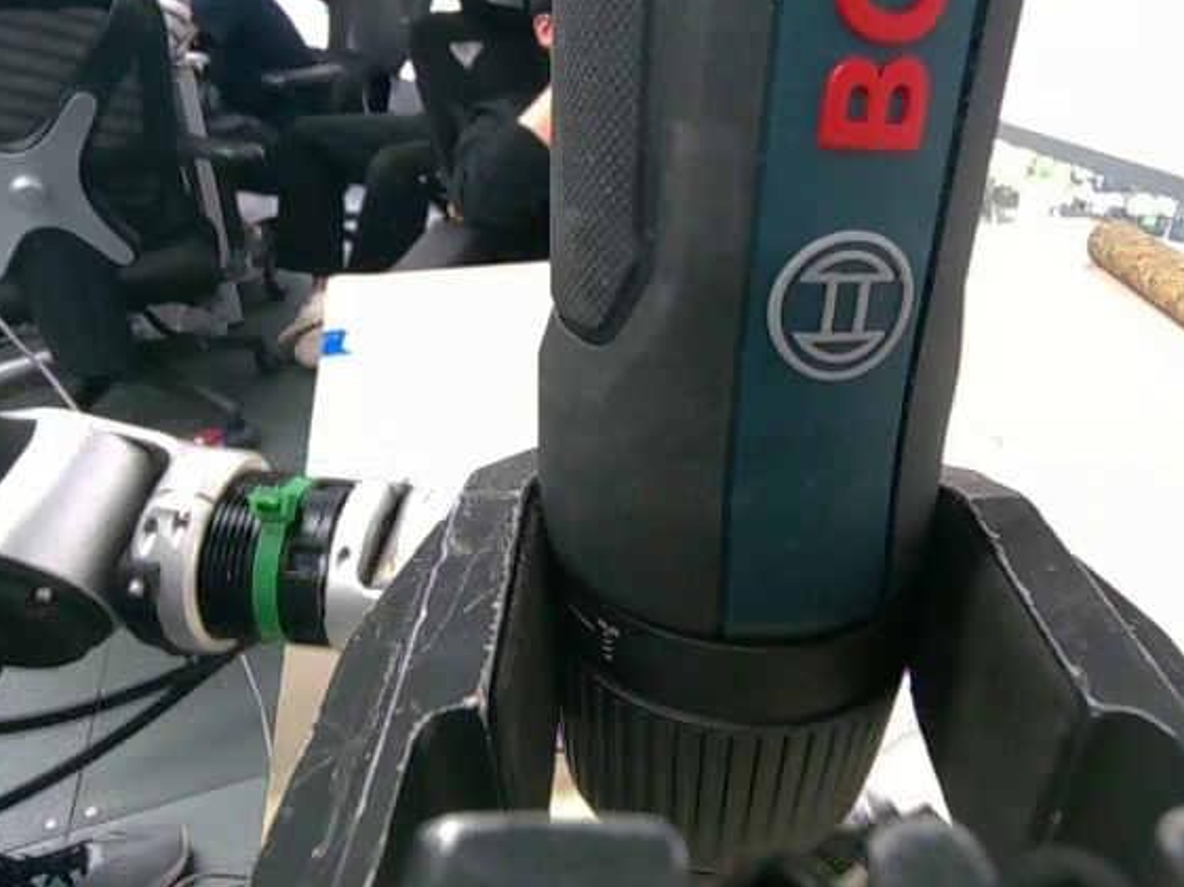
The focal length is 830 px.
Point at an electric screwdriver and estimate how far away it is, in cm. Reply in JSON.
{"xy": [780, 49], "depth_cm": 5.6}
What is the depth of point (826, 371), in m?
0.063
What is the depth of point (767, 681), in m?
0.073
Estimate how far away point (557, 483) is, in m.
0.073
